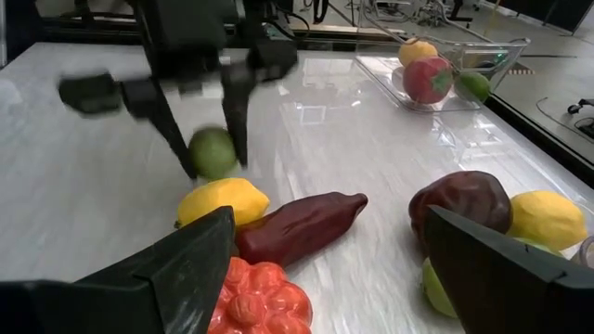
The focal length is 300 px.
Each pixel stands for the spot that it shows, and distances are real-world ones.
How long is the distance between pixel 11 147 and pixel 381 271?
1.278ft

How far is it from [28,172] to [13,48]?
326 millimetres

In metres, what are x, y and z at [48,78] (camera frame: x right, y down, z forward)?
(-0.359, -0.130, 0.424)

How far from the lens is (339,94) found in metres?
0.480

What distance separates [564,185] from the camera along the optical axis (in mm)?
357

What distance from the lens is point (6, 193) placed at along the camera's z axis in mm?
266

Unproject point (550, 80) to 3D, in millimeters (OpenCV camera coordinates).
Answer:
(2867, -1022, 3395)

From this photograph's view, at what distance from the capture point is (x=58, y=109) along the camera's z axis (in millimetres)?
369

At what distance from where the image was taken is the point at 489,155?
0.390 meters

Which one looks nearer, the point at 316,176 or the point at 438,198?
the point at 438,198

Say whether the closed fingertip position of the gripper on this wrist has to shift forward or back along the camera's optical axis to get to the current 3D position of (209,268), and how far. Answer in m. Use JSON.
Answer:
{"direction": "back", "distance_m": 0.025}

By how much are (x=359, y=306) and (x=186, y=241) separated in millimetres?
182

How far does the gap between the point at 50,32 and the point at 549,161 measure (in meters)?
0.789

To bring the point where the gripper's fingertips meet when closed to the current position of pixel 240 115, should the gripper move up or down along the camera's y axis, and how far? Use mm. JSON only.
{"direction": "up", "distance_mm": 65}

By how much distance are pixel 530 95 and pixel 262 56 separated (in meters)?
3.718

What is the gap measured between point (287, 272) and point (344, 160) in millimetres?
161

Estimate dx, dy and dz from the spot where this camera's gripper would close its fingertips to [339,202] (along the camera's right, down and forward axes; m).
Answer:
(0.023, 0.010, 0.149)

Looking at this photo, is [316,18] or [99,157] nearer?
[99,157]

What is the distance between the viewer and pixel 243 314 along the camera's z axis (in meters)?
0.146

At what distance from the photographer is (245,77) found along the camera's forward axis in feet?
0.814

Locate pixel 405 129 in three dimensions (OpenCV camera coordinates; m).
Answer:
(0.147, -0.056, 0.418)

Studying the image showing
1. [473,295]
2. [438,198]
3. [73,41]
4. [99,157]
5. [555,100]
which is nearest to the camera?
[473,295]

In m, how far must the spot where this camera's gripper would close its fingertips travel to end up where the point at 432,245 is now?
0.036

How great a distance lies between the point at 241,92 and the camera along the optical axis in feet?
0.823

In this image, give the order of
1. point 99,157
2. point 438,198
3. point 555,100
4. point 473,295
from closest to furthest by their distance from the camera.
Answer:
point 473,295 → point 438,198 → point 99,157 → point 555,100

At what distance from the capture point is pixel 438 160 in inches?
14.58

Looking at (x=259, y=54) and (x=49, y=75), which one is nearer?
(x=259, y=54)
